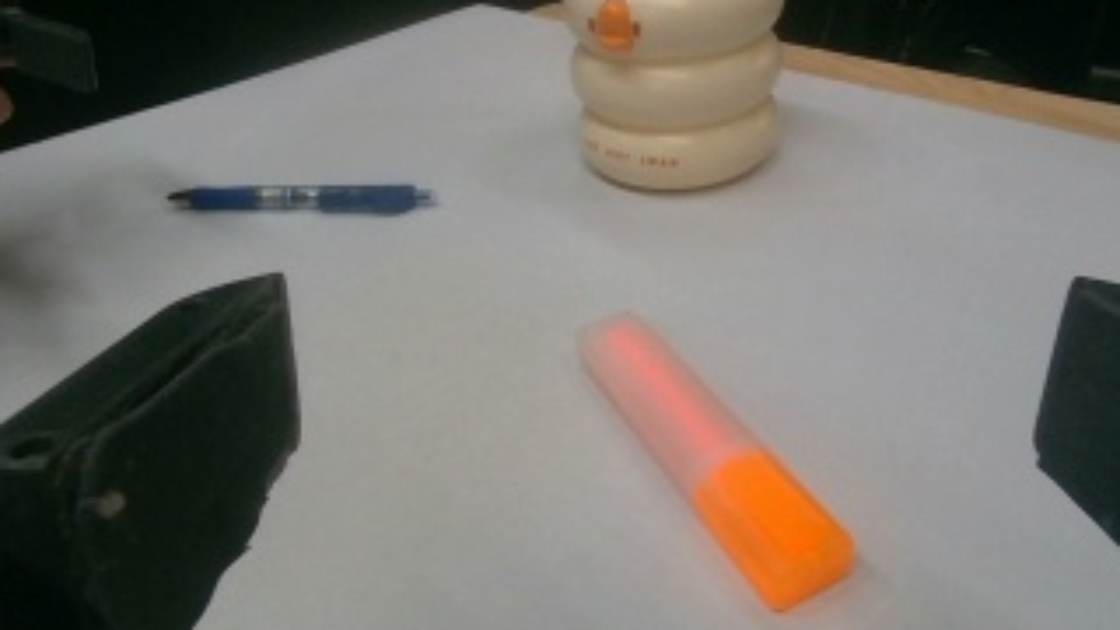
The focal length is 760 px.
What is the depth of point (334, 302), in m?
0.320
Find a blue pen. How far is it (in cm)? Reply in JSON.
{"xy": [390, 201], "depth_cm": 37.8}
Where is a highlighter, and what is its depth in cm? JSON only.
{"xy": [785, 544], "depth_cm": 18.4}
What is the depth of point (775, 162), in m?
0.389
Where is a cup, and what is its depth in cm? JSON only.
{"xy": [673, 5], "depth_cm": 31.8}
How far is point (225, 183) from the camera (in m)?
0.431
